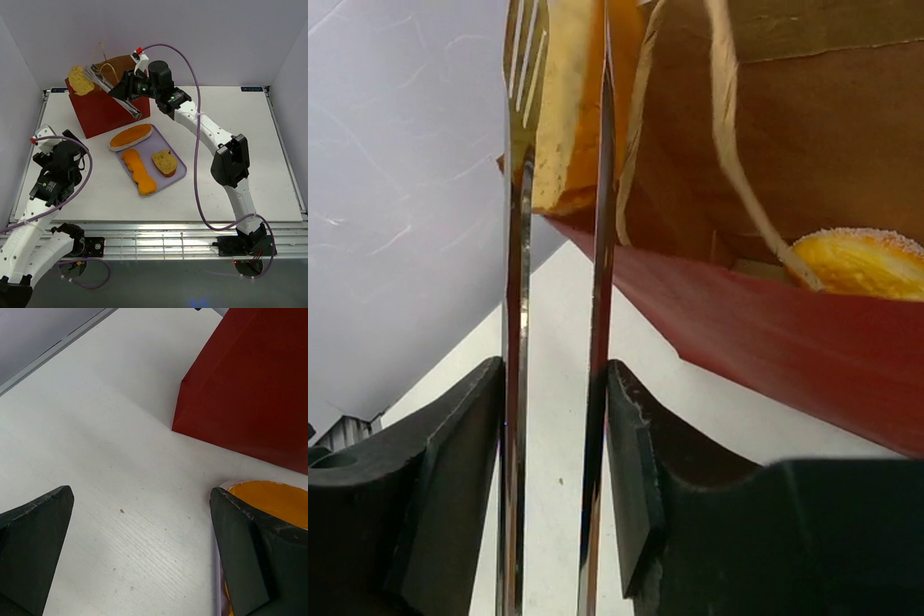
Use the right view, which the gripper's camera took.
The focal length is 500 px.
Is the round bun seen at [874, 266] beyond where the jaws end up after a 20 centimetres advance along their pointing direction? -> No.
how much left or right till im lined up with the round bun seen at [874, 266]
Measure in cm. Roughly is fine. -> 20 centimetres right.
